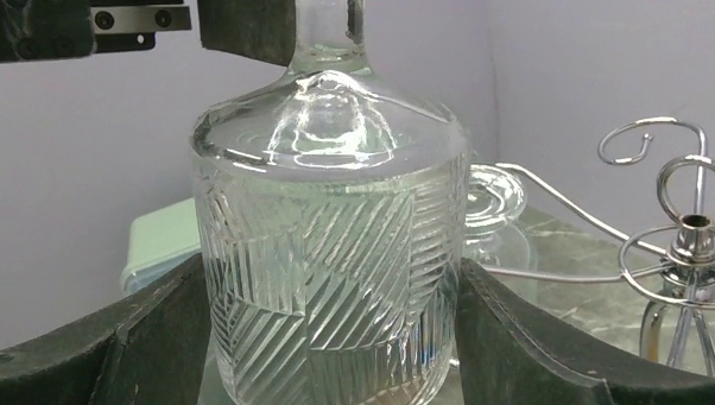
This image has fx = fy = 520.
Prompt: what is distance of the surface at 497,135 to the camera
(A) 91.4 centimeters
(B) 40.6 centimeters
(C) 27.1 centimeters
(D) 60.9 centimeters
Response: A

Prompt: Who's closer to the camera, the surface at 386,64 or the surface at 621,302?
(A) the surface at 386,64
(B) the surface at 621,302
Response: B

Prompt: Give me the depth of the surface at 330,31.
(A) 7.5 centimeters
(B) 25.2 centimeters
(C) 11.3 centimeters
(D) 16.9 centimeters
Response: C

